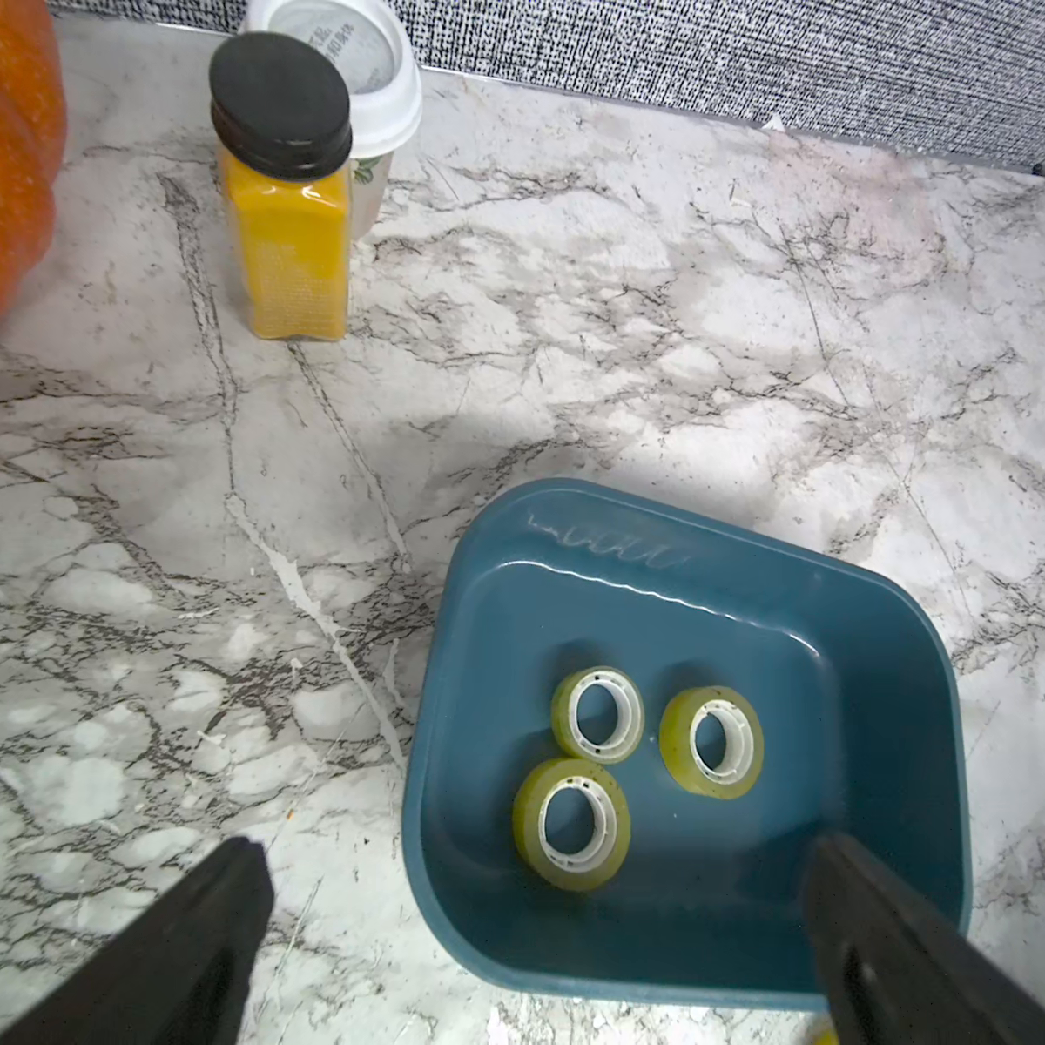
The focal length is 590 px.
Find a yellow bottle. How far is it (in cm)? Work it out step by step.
Position in the image: (279, 89)
Endpoints: (224, 191), (348, 182)
Span in the image = √((348 - 224)² + (191 - 182)²) = 124 px
Real span ≈ 4.0 cm
Distance = focal length × real span / span in the image = 590 × 4.0 / 124 = 19.0 cm
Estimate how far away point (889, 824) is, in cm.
27.9
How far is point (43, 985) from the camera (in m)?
0.190
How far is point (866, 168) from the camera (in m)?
0.457
